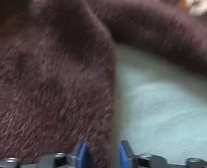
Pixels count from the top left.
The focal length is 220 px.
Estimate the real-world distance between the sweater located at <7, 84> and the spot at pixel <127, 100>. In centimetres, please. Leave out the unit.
13.5

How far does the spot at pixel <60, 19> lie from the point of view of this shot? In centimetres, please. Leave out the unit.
25.6

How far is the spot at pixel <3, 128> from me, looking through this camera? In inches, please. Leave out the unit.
7.7

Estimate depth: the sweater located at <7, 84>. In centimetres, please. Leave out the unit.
23.4

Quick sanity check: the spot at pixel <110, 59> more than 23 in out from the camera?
no

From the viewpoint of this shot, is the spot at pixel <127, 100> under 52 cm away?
yes

